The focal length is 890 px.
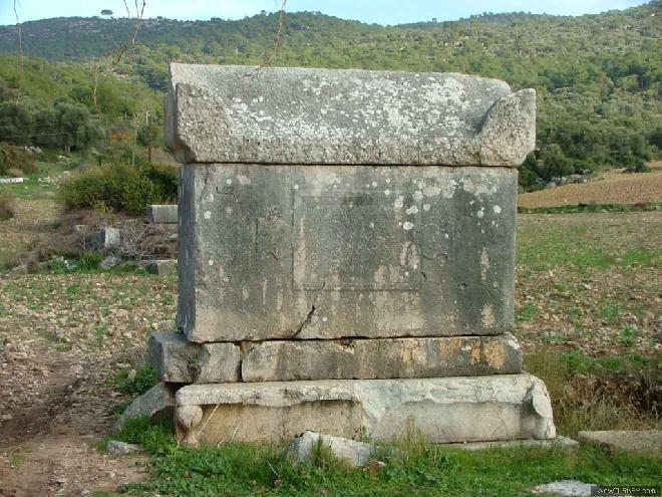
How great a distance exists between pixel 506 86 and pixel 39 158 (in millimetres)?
43481

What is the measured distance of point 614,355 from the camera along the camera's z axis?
8086 mm

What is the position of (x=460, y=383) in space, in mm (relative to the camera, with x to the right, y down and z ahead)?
(822, 851, 5641)

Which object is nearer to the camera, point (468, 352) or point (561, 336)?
point (468, 352)

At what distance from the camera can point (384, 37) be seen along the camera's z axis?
57.3 metres

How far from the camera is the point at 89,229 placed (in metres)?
19.1

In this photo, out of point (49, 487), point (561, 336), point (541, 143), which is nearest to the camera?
point (49, 487)

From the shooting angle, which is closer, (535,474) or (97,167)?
(535,474)

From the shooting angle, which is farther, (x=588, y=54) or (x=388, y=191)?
(x=588, y=54)

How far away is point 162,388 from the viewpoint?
571 centimetres

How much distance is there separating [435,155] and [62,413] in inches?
135

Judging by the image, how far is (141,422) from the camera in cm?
568

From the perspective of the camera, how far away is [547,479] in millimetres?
4871

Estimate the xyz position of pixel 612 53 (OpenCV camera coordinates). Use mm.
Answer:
(20134, -13925, 63750)

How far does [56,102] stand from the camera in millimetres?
41781

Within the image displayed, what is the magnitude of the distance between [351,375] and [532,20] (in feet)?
254

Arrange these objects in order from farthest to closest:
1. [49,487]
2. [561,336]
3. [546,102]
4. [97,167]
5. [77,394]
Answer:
[546,102], [97,167], [561,336], [77,394], [49,487]

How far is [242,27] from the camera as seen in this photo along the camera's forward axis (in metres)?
40.8

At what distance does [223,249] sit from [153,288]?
846 cm

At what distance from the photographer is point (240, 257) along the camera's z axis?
18.0 feet

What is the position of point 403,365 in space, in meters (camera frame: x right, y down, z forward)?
(0.46, 0.75, 5.70)

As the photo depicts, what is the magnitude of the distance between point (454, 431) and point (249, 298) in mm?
1536

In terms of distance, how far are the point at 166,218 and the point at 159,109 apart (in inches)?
1029
